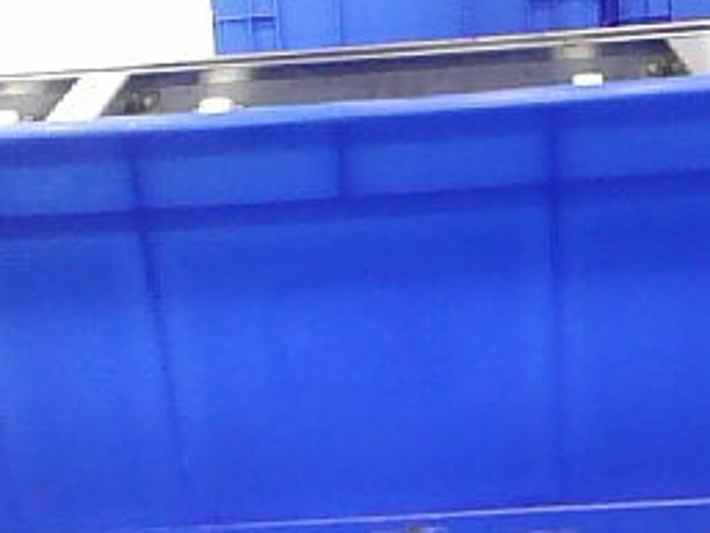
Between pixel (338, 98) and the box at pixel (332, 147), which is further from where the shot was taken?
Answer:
pixel (338, 98)
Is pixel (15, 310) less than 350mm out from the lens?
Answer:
no
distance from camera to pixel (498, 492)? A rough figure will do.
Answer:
approx. 50cm
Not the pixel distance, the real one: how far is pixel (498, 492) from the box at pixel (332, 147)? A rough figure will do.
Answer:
approx. 15cm
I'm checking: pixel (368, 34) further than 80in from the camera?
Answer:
no
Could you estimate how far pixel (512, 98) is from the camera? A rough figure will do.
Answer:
approx. 45cm
